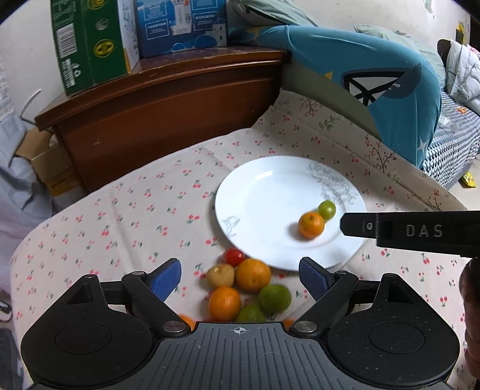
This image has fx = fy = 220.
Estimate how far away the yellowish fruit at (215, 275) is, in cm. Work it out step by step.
Actual size ≈ 2.9 cm
Endpoints: (205, 277), (235, 274)
Size in pixels = √((235 - 205)² + (277 - 274)²) = 30 px
Depth = focal length · actual size / size in pixels = 220 · 2.9 / 30 = 21.3 cm
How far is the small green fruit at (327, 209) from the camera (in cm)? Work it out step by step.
Actual size ≈ 2.4 cm
Endpoints: (321, 202), (333, 217)
Size in pixels = √((333 - 321)² + (217 - 202)²) = 19 px
Depth = focal length · actual size / size in pixels = 220 · 2.4 / 19 = 27.8 cm
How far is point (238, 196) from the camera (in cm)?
30.2
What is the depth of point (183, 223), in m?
0.28
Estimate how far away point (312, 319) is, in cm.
6.4
